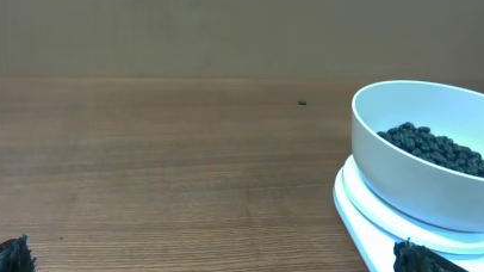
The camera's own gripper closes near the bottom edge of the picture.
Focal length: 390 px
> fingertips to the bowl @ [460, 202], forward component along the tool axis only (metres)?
0.137m
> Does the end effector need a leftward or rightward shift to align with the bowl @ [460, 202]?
right
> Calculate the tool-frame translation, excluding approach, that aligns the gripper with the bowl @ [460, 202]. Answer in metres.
right: 0.160m, down: 0.085m
